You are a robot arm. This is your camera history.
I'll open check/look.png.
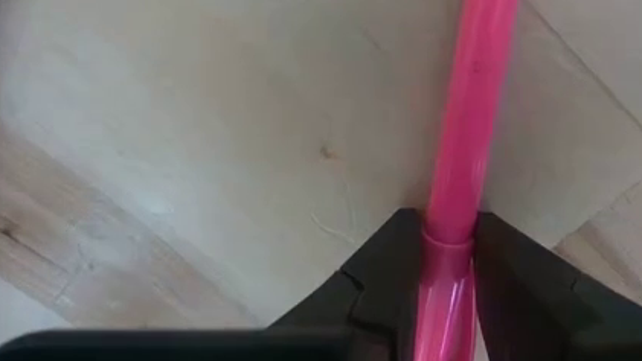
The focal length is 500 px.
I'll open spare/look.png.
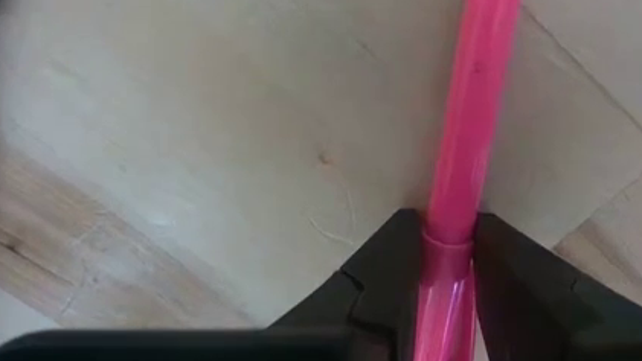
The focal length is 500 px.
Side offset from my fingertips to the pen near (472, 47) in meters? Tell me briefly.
Roughly 0.003 m to the right for the pen near (472, 47).

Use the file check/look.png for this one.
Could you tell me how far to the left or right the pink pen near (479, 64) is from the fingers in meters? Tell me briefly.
My estimate is 0.004 m to the right.

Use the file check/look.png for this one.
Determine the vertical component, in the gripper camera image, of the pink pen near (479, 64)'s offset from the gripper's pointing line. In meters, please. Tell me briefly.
That's 0.038 m up, gripper frame.

